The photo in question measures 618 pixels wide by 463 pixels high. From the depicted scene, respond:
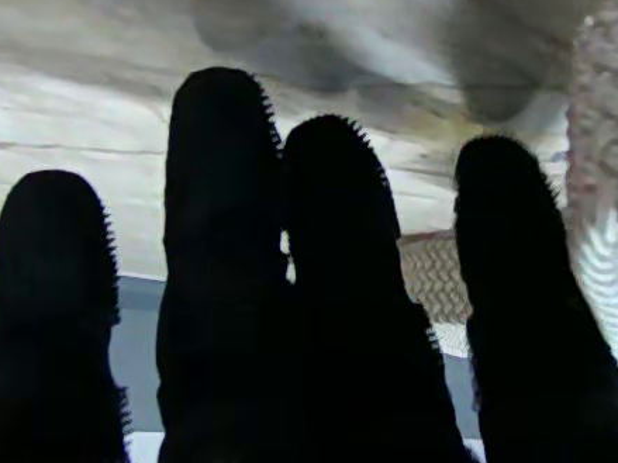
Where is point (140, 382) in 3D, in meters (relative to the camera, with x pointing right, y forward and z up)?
(-0.094, 0.465, -0.084)

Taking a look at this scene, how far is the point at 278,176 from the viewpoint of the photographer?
107 mm

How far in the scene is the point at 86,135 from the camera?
7.33 inches

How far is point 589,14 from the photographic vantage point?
0.104 meters

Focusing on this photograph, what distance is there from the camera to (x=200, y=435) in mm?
90

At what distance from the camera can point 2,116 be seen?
17.7cm

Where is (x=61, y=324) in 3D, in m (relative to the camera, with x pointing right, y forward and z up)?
(-0.032, 0.107, -0.012)

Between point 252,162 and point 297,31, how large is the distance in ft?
0.093

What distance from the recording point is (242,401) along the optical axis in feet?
0.299

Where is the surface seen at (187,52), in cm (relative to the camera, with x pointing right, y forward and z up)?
(-2.0, 13.2, 3.1)

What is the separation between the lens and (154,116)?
0.551ft

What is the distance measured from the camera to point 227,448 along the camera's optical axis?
8.9 centimetres

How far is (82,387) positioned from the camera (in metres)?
0.106

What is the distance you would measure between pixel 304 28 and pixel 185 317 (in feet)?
0.161
